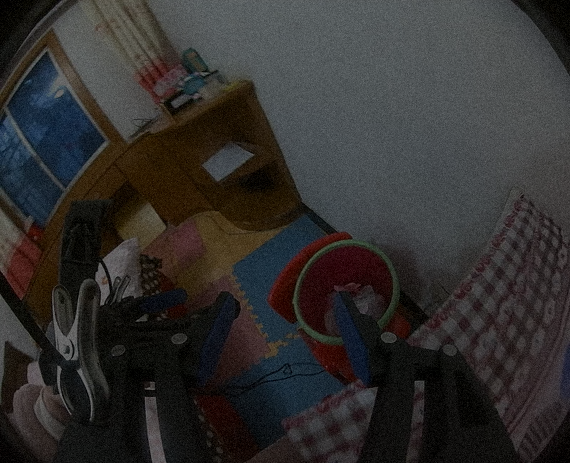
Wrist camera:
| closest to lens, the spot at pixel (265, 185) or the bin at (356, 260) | the bin at (356, 260) |
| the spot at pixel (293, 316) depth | 0.579 metres |
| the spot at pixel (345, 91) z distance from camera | 0.357 metres |
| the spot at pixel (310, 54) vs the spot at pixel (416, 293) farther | the spot at pixel (416, 293) |
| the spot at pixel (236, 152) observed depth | 1.041 metres |
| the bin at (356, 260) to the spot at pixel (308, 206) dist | 0.603 metres |
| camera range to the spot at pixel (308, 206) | 1.112 metres |
